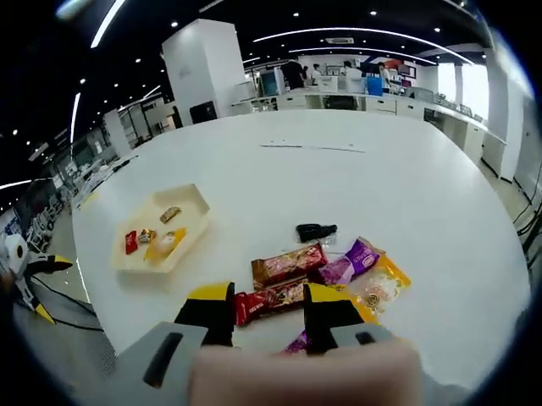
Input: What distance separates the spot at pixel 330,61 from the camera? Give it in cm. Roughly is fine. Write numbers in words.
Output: Five hundred sixteen centimetres.
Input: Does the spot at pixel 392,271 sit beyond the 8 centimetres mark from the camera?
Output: Yes.
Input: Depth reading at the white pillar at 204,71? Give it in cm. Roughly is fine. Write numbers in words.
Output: Two hundred sixteen centimetres.
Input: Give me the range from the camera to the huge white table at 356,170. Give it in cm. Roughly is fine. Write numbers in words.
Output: Thirty-three centimetres.
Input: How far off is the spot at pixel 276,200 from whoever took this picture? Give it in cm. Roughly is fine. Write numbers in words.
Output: Twenty-nine centimetres.
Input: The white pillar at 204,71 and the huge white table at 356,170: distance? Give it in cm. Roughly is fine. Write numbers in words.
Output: Three hundred four centimetres.
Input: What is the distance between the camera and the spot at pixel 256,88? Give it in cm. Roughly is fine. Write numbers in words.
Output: Two hundred thirty-two centimetres.
